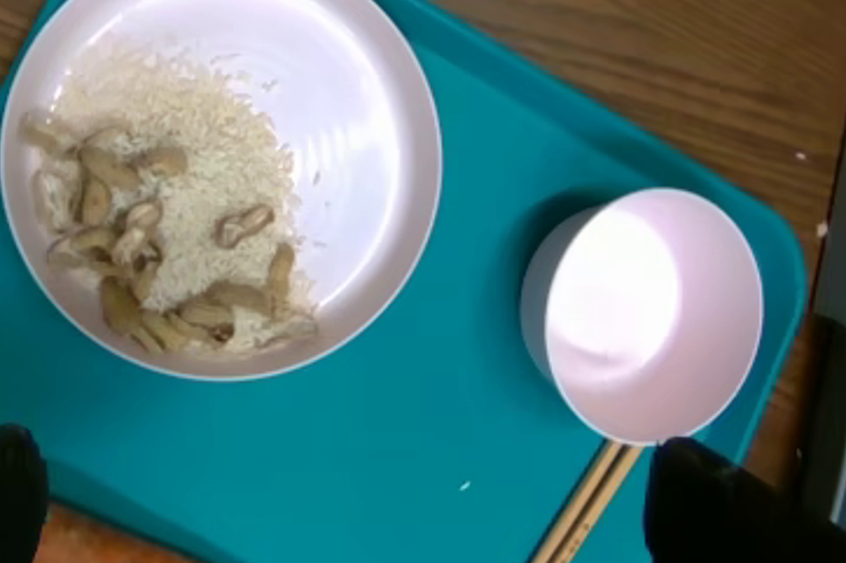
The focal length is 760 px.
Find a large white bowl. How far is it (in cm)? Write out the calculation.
Pixel: (239, 1)
Edges: (65, 315), (376, 4)
Size in pixels = √((376 - 65)² + (315 - 4)²) = 440 px
True size ≈ 18.6 cm
Distance from the camera = focal length × true size / size in pixels = 760 × 18.6 / 440 = 32.1 cm
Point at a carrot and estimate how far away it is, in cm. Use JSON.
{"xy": [99, 559], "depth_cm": 30.7}
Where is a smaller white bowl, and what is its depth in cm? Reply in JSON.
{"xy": [643, 276], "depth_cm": 39.6}
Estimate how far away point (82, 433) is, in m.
0.328
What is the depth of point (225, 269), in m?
0.325
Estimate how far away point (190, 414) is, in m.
0.340
